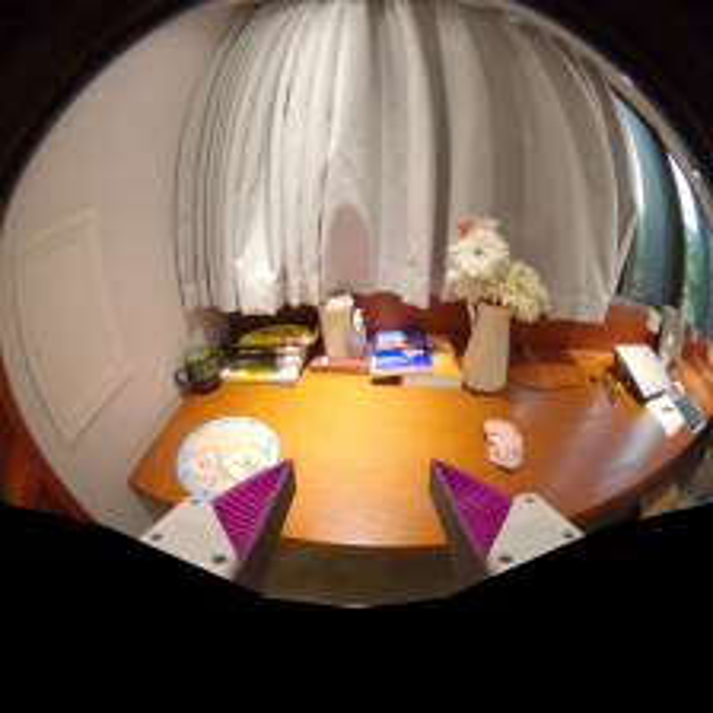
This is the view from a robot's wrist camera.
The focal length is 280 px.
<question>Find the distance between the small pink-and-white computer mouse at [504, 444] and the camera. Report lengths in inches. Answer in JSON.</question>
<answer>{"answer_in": 17}</answer>
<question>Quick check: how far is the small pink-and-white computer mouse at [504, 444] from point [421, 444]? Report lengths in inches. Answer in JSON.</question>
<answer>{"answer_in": 6}</answer>
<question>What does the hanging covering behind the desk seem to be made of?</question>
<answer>Pale fabric</answer>
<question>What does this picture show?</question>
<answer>A fisheye view past two purple-lined gripper jaws shows a curved desk with books, a vase of flowers, a dark green mug, a round mat and a pink mouse-shaped object, with a curtain behind.</answer>
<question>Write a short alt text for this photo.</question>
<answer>A gripper reaches toward a desk in front of a pale curtain.</answer>
